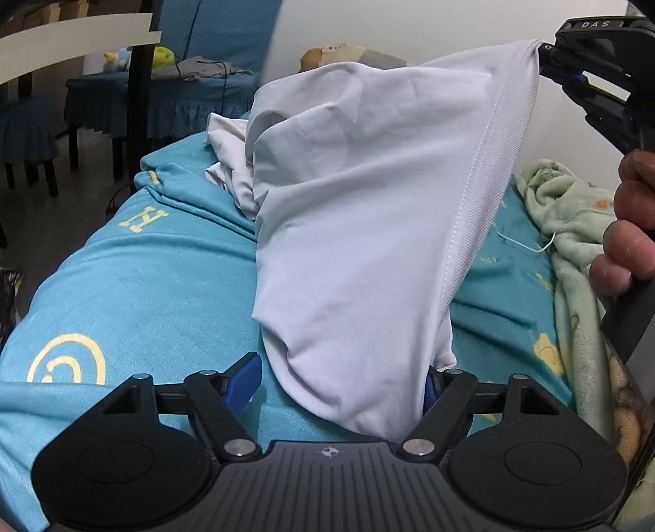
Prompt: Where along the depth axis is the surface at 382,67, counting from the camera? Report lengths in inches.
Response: 34.3in or so.

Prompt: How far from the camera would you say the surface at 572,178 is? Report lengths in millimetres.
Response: The surface at 572,178 sits about 626mm away.

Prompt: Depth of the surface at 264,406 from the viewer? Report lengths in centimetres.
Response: Estimated at 16.5cm.

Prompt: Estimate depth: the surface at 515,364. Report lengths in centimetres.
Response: Approximately 29.2cm.

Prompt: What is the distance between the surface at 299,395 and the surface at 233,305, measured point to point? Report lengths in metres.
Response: approx 0.091m

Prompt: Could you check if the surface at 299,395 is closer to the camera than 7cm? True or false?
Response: false

